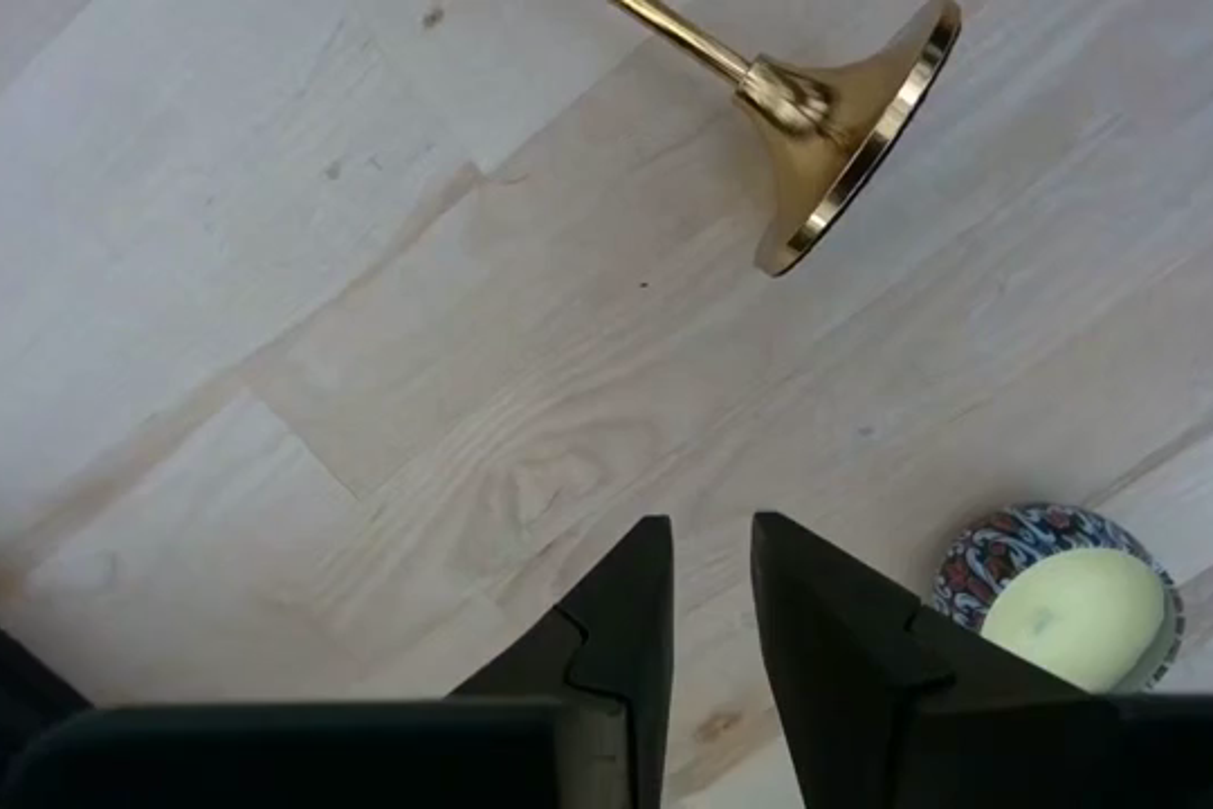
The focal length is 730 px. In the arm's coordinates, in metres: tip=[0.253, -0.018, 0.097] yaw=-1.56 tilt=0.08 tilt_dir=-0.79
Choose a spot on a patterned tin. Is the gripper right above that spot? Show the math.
Patterned tin: pixel (1061, 605)
Going straight down, the gripper lands at: (654, 370)
Offset right in the image ≈ 0.112 m
Offset up in the image ≈ -0.061 m
Image right, in the arm's axes = (cos(yaw), sin(yaw)) = (cos(-1.56), sin(-1.56)) = (0.011, -1.000)
Image up, in the arm's axes = (-sin(yaw), cos(yaw)) = (1.000, 0.011)
Move = offset right × image right + offset up × image up = 0.112 × (0.011, -1.000) + (-0.061) × (1.000, 0.011) = (-0.060, -0.113) m
Target = tip + move = (0.253, -0.018) + (-0.060, -0.113) = (0.193, -0.131) m
Length of the move = √((-0.060)² + (-0.113)²) = 0.128 m
Lined up (within 0.02 m)? 0.128 ≥ 0.02, so no
